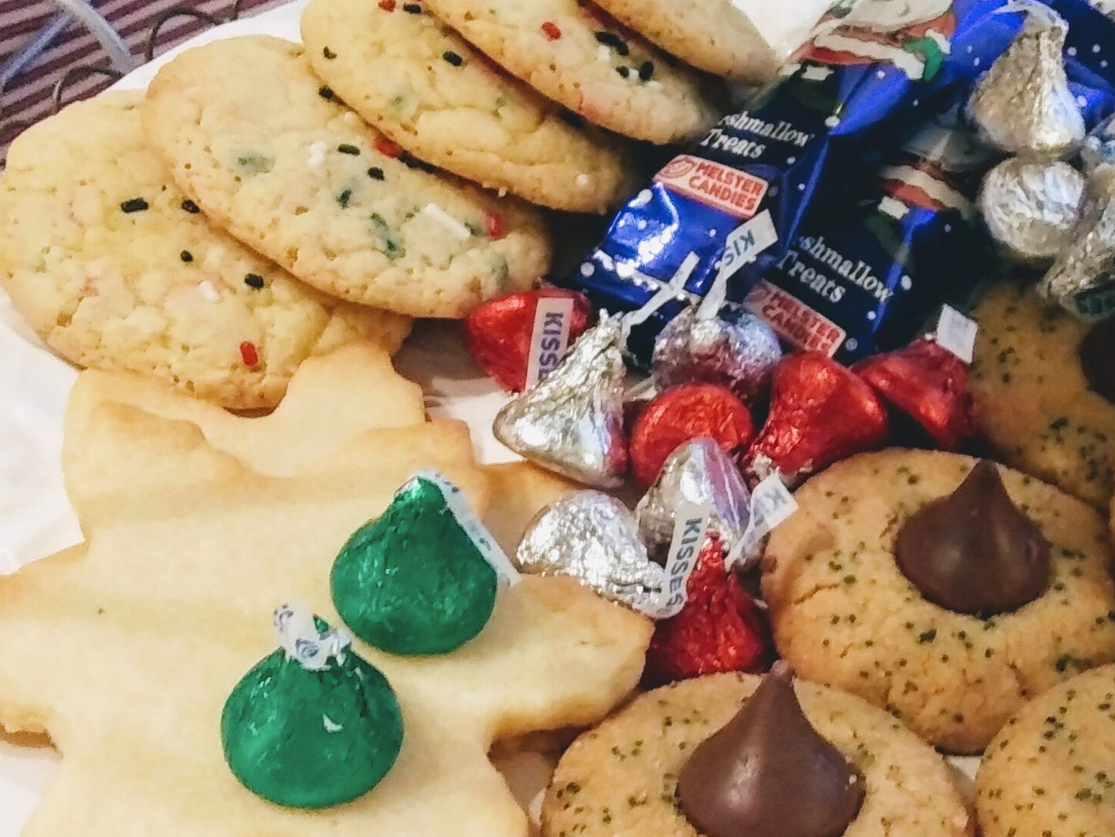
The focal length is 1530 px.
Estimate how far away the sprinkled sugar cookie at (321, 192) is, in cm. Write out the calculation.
Opposite edges: (177, 54), (521, 290)
Physical size ≈ 6.8 cm
Size in the image = sqrt((521 - 177)^2 + (290 - 54)^2) = 417 px
Depth = focal length * physical size / size in the image = 1530 * 6.8 / 417 = 24.9 cm
